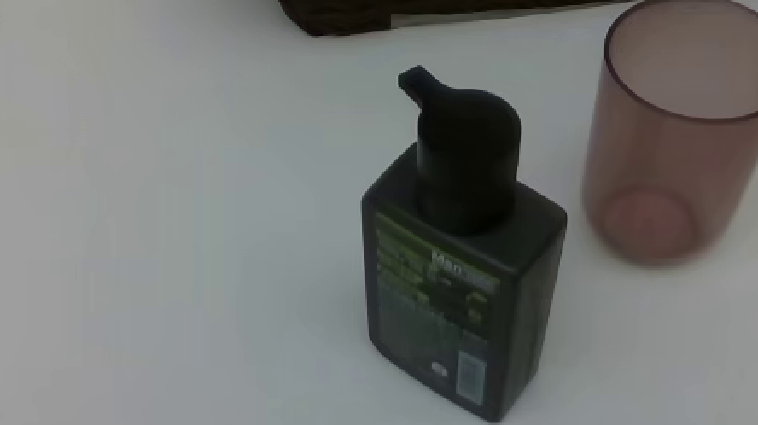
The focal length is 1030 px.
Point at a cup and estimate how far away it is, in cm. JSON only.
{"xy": [685, 128], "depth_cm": 36.2}
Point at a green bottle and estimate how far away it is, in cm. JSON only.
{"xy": [460, 273], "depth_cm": 33.2}
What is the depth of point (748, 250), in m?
0.449
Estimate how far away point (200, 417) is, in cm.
40.6
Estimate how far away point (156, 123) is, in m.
0.505
